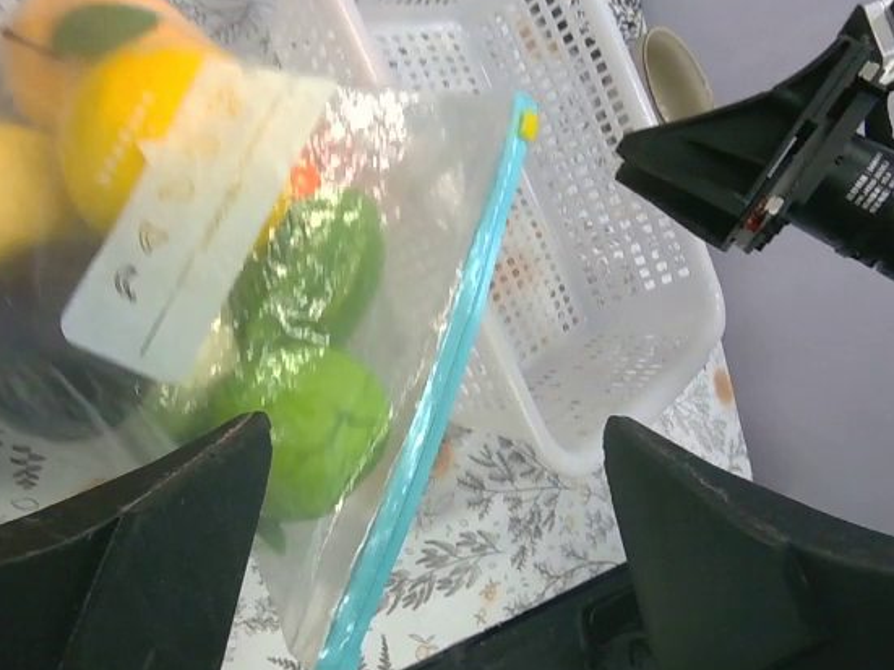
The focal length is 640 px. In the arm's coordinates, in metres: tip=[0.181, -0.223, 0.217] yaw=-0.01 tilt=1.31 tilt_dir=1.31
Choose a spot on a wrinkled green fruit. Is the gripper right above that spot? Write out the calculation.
Wrinkled green fruit: at (309, 284)
Where the gripper would land: (142, 497)
Error right in the image ~ 0.007 m
Error up in the image ~ 0.066 m
Image right, in the arm's axes = (cos(yaw), sin(yaw)) = (cos(-0.01), sin(-0.01)) = (1.000, -0.010)
Image up, in the arm's axes = (-sin(yaw), cos(yaw)) = (0.010, 1.000)
Move = error right * image right + error up * image up = 0.007 * (1.000, -0.010) + 0.066 * (0.010, 1.000) = (0.008, 0.066) m
New position = tip + move = (0.181, -0.223) + (0.008, 0.066) = (0.189, -0.157) m
Length of the move = sqrt(0.008**2 + 0.066**2) = 0.066 m
Lined up (within 0.02 m)? 0.066 >= 0.02, so no
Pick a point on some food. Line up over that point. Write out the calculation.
Food: at (326, 404)
Where the gripper would land: (142, 497)
Error right in the image ~ 0.023 m
Error up in the image ~ 0.026 m
Image right, in the arm's axes = (cos(yaw), sin(yaw)) = (cos(-0.01), sin(-0.01)) = (1.000, -0.010)
Image up, in the arm's axes = (-sin(yaw), cos(yaw)) = (0.010, 1.000)
Move = error right * image right + error up * image up = 0.023 * (1.000, -0.010) + 0.026 * (0.010, 1.000) = (0.023, 0.026) m
New position = tip + move = (0.181, -0.223) + (0.023, 0.026) = (0.204, -0.197) m
Length of the move = sqrt(0.023**2 + 0.026**2) = 0.035 m
Lined up before the move (within 0.02 m)? 0.035 >= 0.02, so no
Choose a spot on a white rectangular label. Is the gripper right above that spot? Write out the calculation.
White rectangular label: at (146, 304)
Where the gripper would land: (142, 497)
Error right in the image ~ -0.044 m
Error up in the image ~ 0.046 m
Image right, in the arm's axes = (cos(yaw), sin(yaw)) = (cos(-0.01), sin(-0.01)) = (1.000, -0.010)
Image up, in the arm's axes = (-sin(yaw), cos(yaw)) = (0.010, 1.000)
Move = error right * image right + error up * image up = -0.044 * (1.000, -0.010) + 0.046 * (0.010, 1.000) = (-0.044, 0.046) m
New position = tip + move = (0.181, -0.223) + (-0.044, 0.046) = (0.137, -0.177) m
Length of the move = sqrt((-0.044)**2 + 0.046**2) = 0.064 m
Lined up (within 0.02 m)? 0.064 >= 0.02, so no
